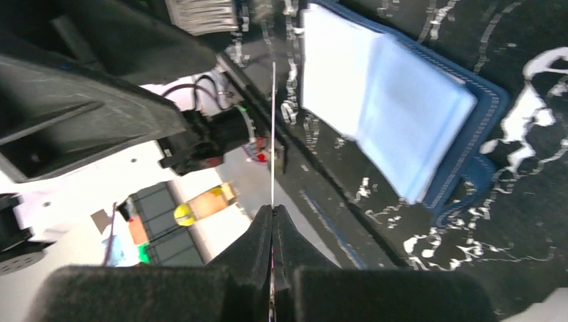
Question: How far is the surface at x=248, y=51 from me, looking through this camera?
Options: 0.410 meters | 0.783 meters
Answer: 0.410 meters

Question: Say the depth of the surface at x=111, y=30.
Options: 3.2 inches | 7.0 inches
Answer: 7.0 inches

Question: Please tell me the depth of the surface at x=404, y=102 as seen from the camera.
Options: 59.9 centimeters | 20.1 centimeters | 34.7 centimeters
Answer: 20.1 centimeters

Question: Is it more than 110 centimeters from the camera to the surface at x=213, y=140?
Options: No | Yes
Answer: No

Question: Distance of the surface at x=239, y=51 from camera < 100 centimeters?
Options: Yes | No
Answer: Yes

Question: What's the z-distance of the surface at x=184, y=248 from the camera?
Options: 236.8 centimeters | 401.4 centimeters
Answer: 236.8 centimeters

